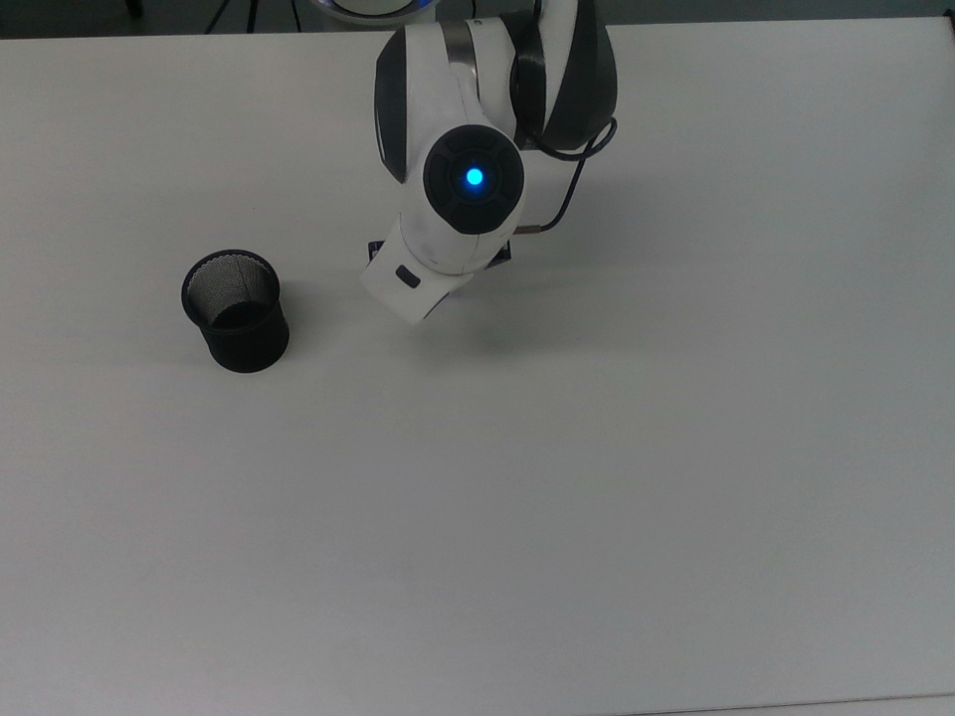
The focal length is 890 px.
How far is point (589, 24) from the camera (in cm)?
63.8
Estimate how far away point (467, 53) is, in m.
0.627
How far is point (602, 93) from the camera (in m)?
0.644
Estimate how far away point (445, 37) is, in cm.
63.1
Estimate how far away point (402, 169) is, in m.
0.643
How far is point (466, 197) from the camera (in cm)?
59.1
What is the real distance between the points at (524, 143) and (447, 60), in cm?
8.9
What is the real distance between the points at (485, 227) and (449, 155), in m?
0.054
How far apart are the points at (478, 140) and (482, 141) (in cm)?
0.3
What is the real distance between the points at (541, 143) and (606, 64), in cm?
7.3
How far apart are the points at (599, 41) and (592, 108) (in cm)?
4.8
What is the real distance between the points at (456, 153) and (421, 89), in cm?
6.5
